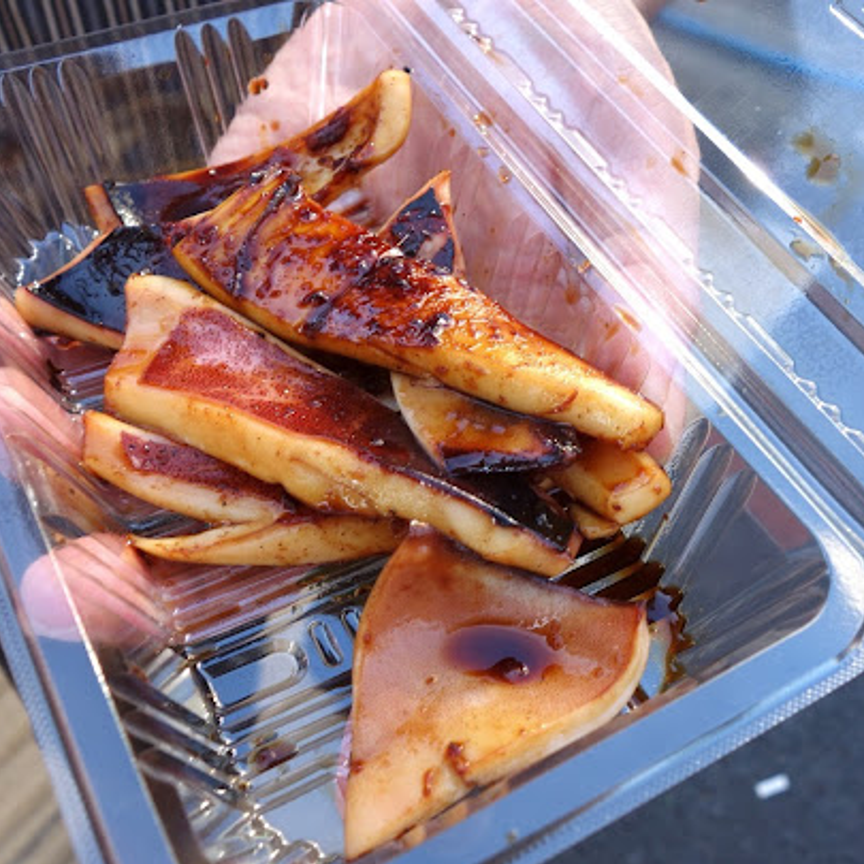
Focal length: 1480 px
How far does the grilled squid piece near [391, 308] extend at its longest?
(A) 2.8 cm (B) 1.7 cm (C) 7.8 cm (D) 4.7 cm
C
how far away is the grilled squid piece near [391, 308] from the camera in this shot
(A) 10.2 cm (B) 22.4 cm
B
